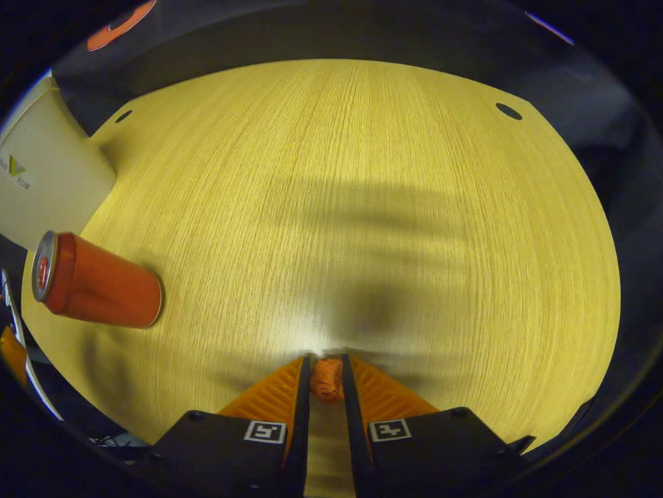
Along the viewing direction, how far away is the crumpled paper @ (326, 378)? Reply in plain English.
Its depth is about 12.6 centimeters.

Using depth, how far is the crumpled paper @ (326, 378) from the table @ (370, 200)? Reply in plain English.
I get 15.9 centimeters.

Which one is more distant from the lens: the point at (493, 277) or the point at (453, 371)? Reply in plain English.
That's the point at (493, 277).

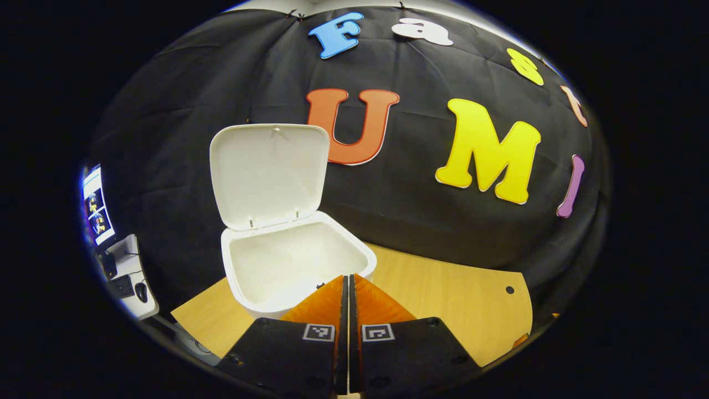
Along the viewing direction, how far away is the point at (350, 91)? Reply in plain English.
Its depth is about 46.9 centimeters.

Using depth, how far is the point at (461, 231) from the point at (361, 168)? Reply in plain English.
I get 39.0 centimeters.

